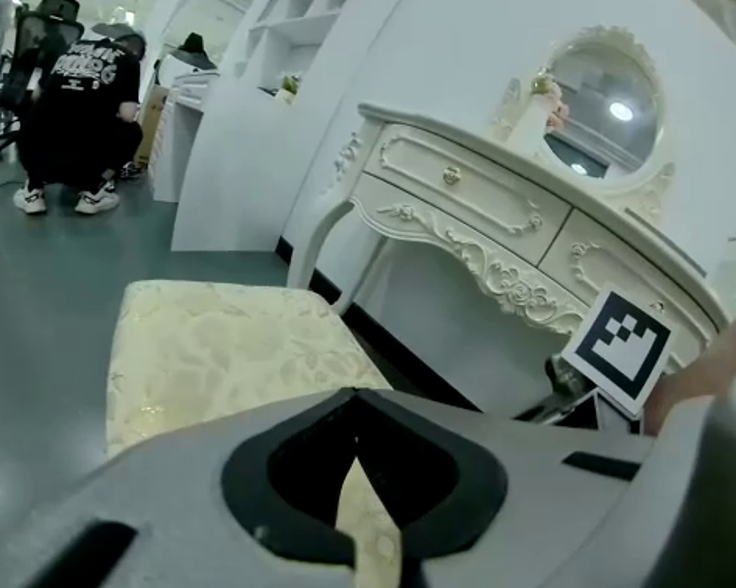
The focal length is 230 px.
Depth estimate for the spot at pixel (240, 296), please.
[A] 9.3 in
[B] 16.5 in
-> A
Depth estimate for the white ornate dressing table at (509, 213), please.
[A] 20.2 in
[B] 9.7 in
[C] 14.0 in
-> C
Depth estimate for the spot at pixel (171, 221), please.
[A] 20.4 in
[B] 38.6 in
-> B
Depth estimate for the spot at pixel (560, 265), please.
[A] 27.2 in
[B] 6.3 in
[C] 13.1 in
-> C
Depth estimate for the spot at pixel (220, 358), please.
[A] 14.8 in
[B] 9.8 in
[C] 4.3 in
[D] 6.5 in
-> D
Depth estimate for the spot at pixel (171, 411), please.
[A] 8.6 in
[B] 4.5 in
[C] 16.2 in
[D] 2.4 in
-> B
